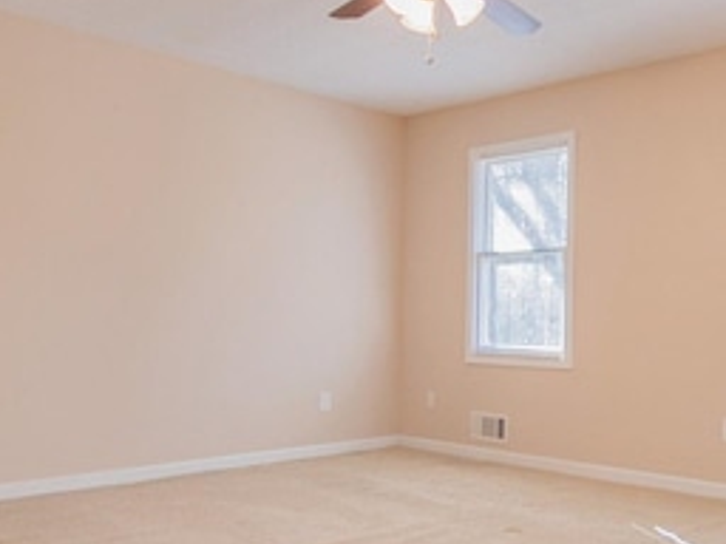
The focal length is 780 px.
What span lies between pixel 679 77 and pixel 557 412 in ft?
7.67

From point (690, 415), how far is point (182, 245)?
3413 mm

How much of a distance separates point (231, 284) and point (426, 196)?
5.52ft

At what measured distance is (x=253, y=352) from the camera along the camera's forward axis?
581 cm

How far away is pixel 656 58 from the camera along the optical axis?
15.3ft

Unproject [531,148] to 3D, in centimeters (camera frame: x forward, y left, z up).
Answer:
(553, -122, 88)

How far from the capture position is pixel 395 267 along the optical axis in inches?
259

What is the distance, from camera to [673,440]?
175 inches

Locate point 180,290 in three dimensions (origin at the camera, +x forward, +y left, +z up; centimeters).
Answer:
(554, 109, -14)

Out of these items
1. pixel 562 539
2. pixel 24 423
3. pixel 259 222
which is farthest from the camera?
pixel 259 222

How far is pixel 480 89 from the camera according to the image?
5.67 metres

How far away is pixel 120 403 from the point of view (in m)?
5.28

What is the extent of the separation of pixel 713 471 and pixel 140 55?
4.32 meters

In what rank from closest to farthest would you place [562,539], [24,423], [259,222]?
[562,539] < [24,423] < [259,222]

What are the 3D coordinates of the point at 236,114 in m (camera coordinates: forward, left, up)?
(5.78, 0.77, 1.05)

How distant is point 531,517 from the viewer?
3.96 meters

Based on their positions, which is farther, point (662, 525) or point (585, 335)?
point (585, 335)

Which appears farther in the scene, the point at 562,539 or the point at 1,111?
the point at 1,111

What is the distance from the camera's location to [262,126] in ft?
19.3

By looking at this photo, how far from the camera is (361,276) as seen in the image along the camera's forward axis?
639 cm

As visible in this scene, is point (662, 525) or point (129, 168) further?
point (129, 168)

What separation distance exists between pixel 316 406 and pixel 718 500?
305 centimetres

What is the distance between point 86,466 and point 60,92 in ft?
7.14
